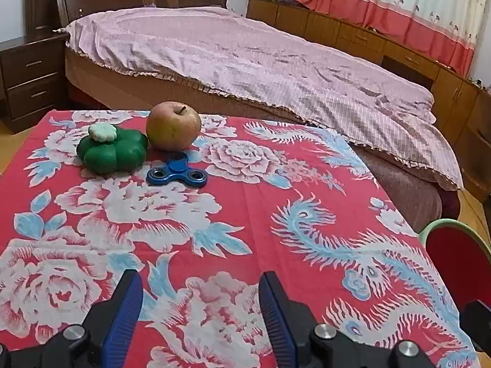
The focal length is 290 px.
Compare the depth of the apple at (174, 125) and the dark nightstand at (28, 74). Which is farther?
dark nightstand
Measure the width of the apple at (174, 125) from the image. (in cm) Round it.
7
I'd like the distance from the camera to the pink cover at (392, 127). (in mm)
719
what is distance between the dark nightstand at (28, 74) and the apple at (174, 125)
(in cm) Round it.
144
